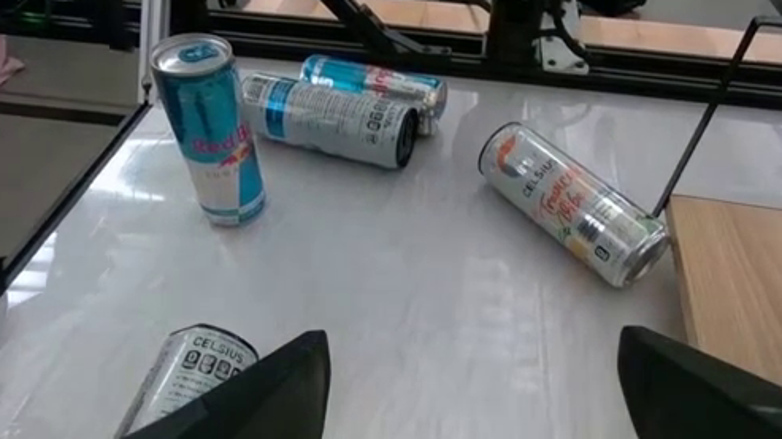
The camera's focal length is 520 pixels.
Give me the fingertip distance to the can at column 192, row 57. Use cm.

31.2 cm from the fingertips.

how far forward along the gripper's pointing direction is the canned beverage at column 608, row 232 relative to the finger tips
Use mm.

254 mm.

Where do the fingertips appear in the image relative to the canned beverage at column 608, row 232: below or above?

In the image, the fingertips are below the canned beverage at column 608, row 232.

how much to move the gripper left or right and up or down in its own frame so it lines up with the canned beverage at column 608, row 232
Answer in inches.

It's 4.7 in to the right and 1.8 in down in the gripper's frame.

